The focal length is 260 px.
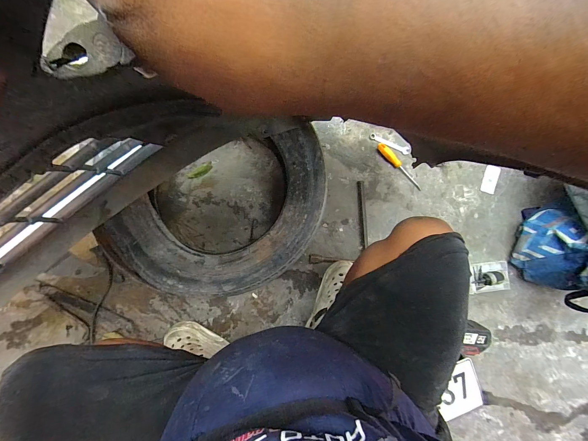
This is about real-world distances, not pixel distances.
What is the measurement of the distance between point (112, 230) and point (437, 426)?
769 mm

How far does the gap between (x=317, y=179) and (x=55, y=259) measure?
645 millimetres

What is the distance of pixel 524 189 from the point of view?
2.464ft

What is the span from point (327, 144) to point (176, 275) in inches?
21.16

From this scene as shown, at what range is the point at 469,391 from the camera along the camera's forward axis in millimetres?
682

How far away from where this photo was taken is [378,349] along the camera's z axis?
1.303 feet

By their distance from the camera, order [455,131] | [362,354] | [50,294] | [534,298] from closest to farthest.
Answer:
[362,354] < [455,131] < [50,294] < [534,298]

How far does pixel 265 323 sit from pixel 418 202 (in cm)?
57.9

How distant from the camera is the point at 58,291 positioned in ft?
2.410

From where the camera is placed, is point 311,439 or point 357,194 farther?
point 357,194

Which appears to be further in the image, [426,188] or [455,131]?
[426,188]

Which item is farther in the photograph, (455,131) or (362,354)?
(455,131)

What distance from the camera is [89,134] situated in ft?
1.149

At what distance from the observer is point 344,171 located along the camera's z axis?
77.3 cm

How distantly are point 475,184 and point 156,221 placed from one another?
2.977 ft

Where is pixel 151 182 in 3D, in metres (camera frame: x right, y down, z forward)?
(-0.328, -0.087, 0.600)

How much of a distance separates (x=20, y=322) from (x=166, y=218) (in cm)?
49.9

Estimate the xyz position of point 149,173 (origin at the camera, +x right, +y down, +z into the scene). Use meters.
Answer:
(-0.327, -0.108, 0.590)

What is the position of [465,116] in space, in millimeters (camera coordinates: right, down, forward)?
(344, -209, 521)

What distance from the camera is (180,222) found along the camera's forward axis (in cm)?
75.2

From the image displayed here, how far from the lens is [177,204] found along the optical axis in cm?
75.0

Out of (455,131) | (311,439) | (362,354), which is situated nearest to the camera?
(311,439)

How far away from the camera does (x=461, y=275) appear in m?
0.385
